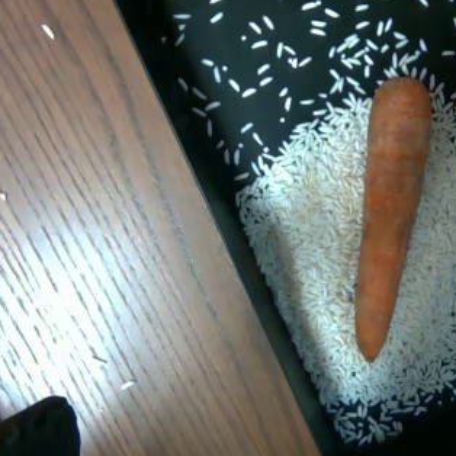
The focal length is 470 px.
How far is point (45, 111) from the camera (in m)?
0.207
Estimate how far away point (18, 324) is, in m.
0.218
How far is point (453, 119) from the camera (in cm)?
22.9
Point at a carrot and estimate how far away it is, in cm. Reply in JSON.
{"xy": [401, 112], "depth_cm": 20.0}
